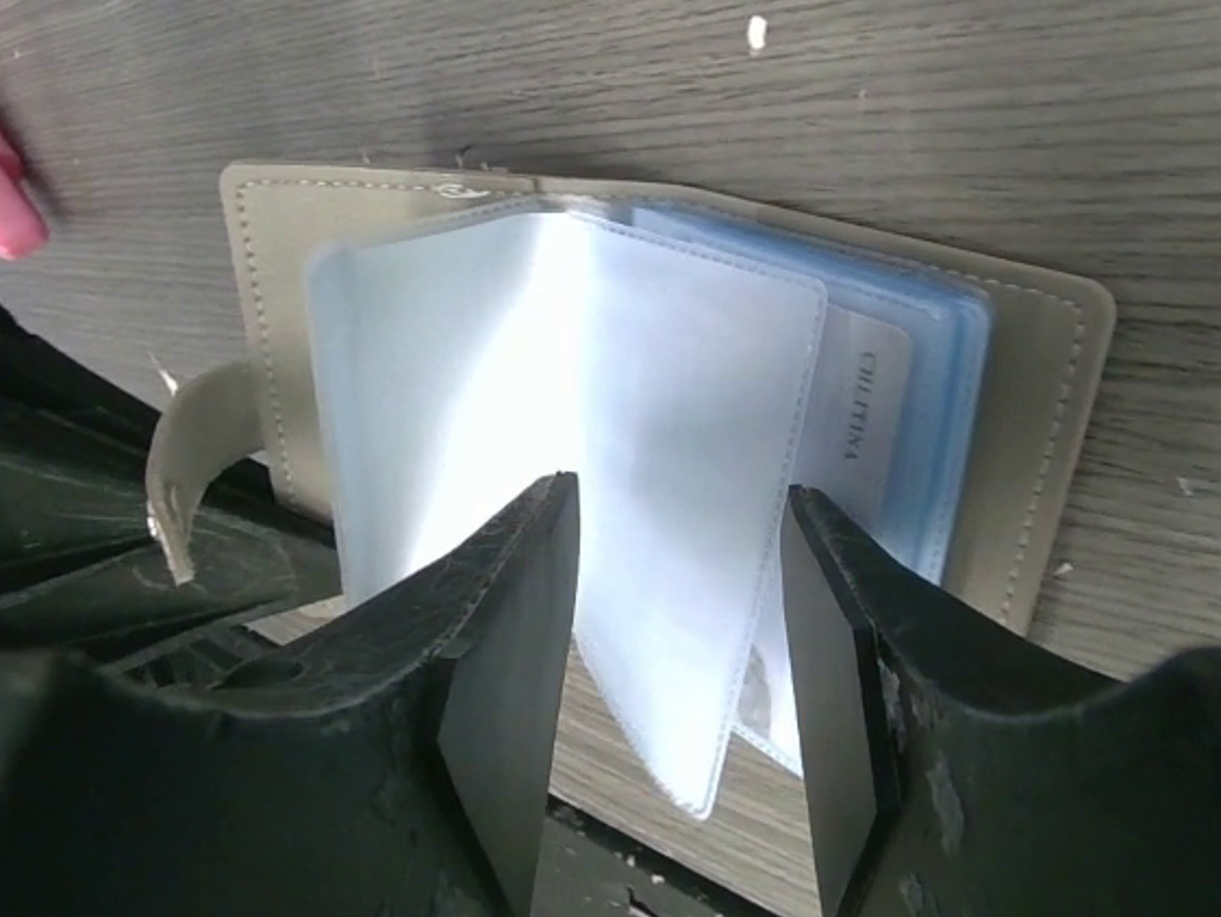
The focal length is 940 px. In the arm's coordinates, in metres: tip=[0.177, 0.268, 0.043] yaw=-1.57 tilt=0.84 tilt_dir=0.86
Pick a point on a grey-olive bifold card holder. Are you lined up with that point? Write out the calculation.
Grey-olive bifold card holder: at (694, 344)
Spot straight below the gripper: (714, 483)
Gap right in the picture: about -0.005 m
Gap up in the picture: about 0.023 m
Picture right, in the arm's axes = (cos(yaw), sin(yaw)) = (cos(-1.57), sin(-1.57)) = (0.001, -1.000)
Picture up, in the arm's axes = (-sin(yaw), cos(yaw)) = (1.000, 0.001)
Move = gap right * picture right + gap up * picture up = -0.005 * (0.001, -1.000) + 0.023 * (1.000, 0.001) = (0.023, 0.005) m
Target = tip + move = (0.177, 0.268) + (0.023, 0.005) = (0.200, 0.273) m
Distance to move = sqrt(0.023^2 + 0.005^2) = 0.024 m
Lined up (within 0.02 m)? 0.024 >= 0.02, so no
